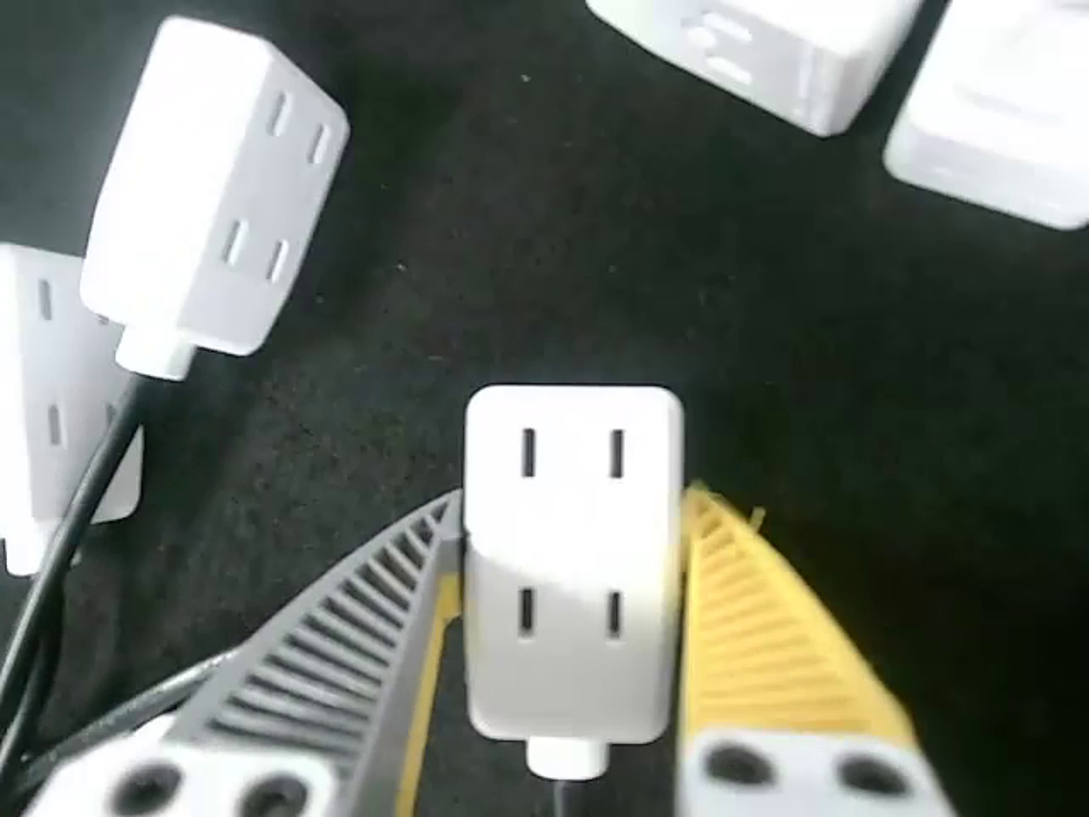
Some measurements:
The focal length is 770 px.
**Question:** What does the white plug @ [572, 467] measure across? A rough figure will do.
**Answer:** 1 inch

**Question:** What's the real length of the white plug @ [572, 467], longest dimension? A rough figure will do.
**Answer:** 2 inches

